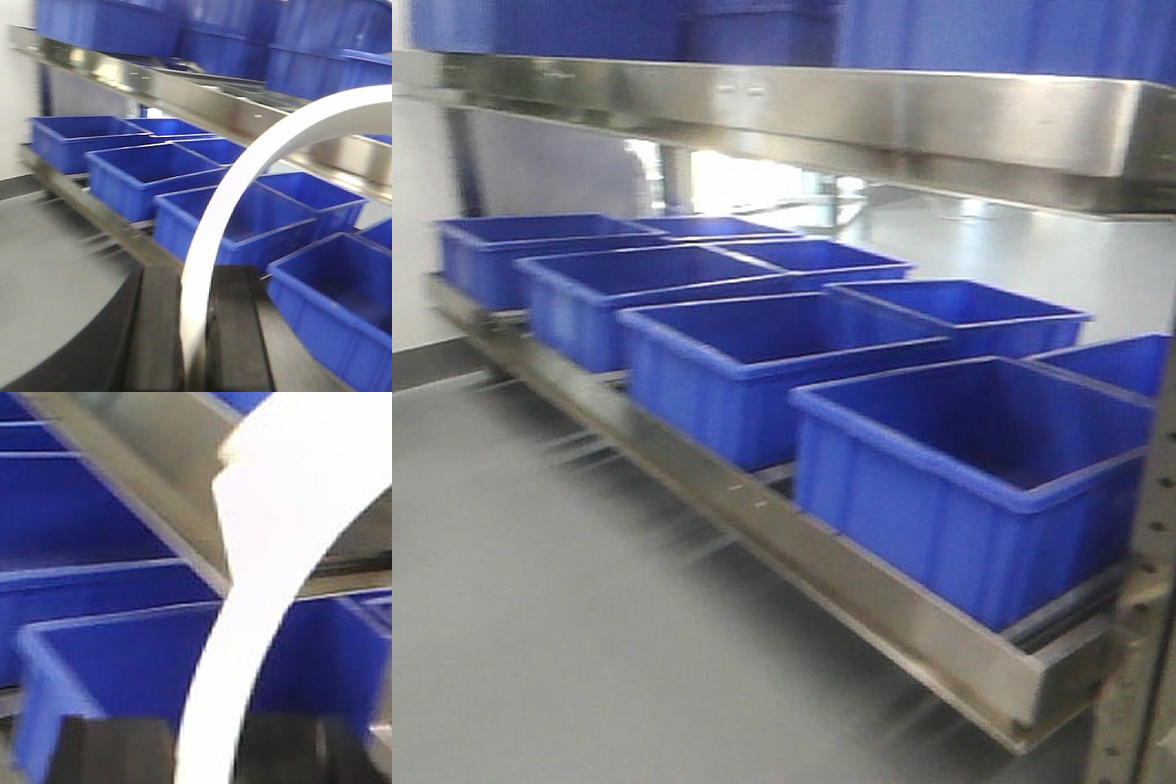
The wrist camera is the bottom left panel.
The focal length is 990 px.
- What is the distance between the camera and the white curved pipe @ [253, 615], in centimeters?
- About 11.1 centimeters.
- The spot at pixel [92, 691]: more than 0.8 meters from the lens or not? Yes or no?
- Yes.
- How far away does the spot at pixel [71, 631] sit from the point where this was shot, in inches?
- About 42.1 inches.
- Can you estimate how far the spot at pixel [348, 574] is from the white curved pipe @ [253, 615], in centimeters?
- About 52.6 centimeters.
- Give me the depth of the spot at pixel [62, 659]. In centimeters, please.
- About 107.3 centimeters.
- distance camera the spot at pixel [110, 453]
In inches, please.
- About 28.5 inches.
